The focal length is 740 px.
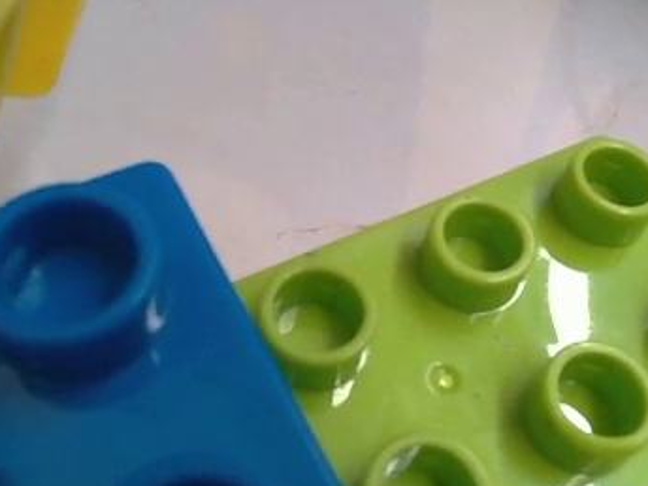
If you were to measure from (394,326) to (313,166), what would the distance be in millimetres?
161

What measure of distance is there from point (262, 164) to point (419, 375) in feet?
0.545

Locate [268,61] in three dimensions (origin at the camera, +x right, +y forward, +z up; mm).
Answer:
(-20, 269, 66)

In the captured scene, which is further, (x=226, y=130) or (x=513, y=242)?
(x=226, y=130)

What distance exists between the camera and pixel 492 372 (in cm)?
7.4

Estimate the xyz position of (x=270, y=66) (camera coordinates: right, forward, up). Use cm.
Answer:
(-1.9, 26.7, 6.3)

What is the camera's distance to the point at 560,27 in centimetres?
29.2

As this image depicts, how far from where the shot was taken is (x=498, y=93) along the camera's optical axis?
0.855 ft

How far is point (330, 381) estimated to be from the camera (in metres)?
0.070

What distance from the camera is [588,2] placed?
0.305 m

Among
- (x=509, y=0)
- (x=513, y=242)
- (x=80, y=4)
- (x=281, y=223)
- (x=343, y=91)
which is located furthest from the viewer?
(x=509, y=0)

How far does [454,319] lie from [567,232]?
0.71 inches

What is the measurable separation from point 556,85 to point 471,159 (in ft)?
0.182

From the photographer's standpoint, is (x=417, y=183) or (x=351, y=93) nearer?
(x=417, y=183)

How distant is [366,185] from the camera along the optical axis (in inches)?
8.96

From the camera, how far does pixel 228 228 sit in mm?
214

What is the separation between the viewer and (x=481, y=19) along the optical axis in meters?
0.293

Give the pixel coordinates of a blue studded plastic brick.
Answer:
[32, 445]
